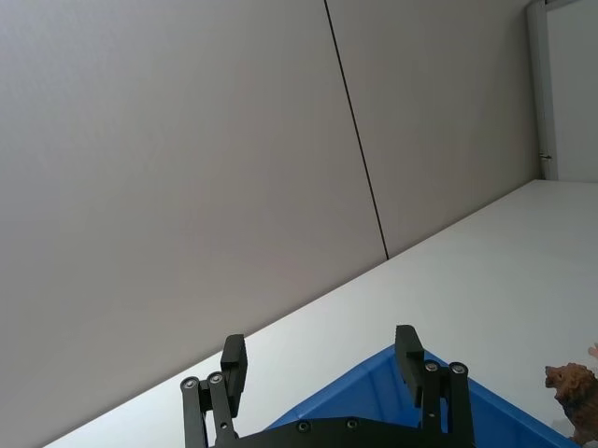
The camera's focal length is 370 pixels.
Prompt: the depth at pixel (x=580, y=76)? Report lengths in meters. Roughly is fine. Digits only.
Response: 0.66

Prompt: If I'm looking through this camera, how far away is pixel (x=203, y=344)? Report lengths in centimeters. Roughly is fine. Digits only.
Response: 52

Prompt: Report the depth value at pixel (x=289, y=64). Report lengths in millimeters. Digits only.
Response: 523

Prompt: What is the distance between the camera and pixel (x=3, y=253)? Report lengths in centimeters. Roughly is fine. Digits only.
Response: 40

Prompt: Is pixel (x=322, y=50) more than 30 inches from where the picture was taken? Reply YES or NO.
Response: NO

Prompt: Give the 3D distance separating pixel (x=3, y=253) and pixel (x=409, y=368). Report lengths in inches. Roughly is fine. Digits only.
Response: 18

